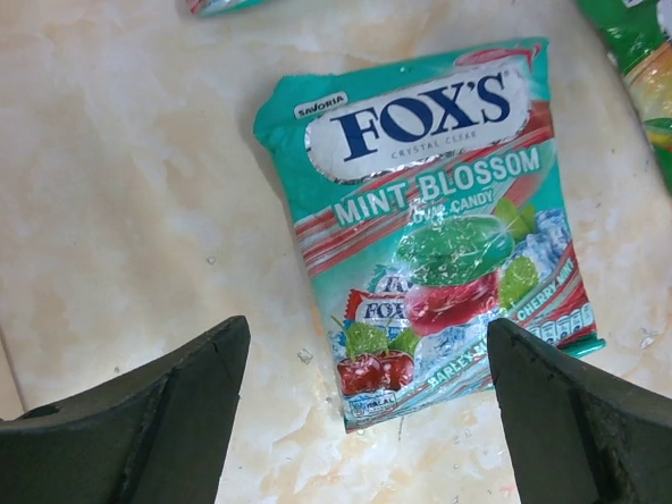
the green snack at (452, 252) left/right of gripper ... Right.
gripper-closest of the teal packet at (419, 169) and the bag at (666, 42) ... The teal packet.
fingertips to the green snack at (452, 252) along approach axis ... 46 mm.
